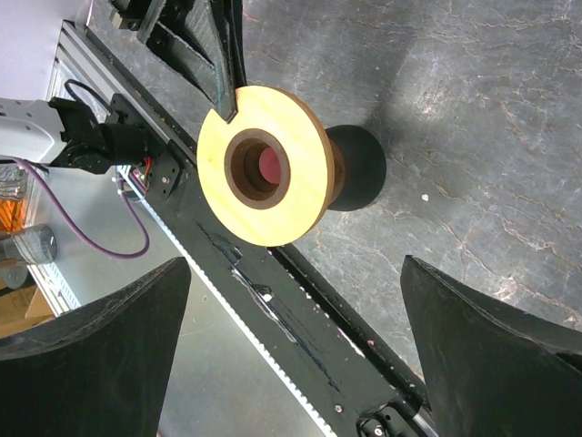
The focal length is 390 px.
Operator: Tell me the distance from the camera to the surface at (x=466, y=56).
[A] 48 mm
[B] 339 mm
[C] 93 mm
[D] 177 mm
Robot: [B] 339 mm
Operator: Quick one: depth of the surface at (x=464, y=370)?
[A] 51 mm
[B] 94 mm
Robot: [B] 94 mm
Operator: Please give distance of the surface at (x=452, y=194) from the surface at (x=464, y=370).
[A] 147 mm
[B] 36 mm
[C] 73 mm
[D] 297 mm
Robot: [D] 297 mm
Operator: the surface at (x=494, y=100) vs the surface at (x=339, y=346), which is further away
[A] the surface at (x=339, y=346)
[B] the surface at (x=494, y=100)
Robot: [A] the surface at (x=339, y=346)
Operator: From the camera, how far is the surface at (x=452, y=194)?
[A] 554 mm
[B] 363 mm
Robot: [B] 363 mm
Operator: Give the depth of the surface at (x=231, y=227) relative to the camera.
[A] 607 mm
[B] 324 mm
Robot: [B] 324 mm
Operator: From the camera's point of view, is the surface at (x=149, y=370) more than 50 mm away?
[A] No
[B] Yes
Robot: [B] Yes
